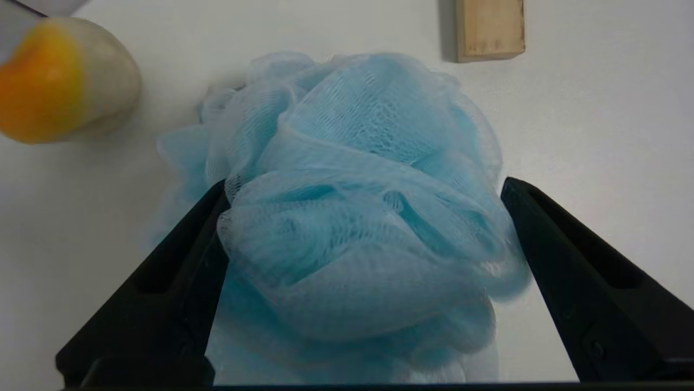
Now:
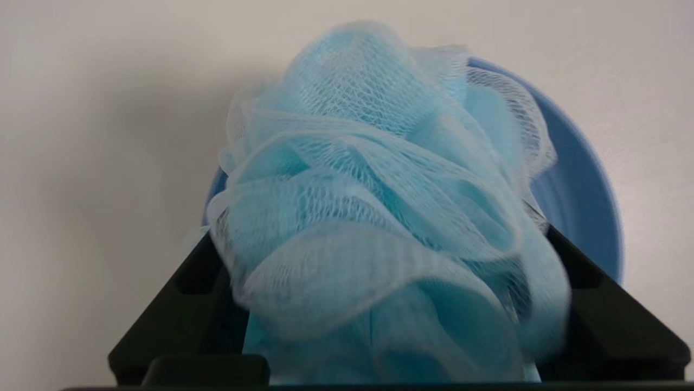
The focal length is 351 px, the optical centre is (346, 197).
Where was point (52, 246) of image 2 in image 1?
out of view
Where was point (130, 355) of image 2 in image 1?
on the gripper
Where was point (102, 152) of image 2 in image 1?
out of view
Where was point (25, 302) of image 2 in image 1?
out of view
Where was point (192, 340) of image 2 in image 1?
on the gripper
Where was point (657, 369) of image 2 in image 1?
on the gripper
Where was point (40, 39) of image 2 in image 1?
out of view
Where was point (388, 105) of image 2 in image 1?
moved
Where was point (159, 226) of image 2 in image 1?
out of view
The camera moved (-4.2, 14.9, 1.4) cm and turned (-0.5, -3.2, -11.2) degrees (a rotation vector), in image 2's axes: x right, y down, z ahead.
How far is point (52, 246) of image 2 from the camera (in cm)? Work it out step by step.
Match in image 1: out of view, so can't triangulate
Depth ≈ 21.8 cm
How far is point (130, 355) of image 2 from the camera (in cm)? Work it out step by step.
Match in image 1: it moves with the camera, so can't triangulate
Depth ≈ 6.2 cm
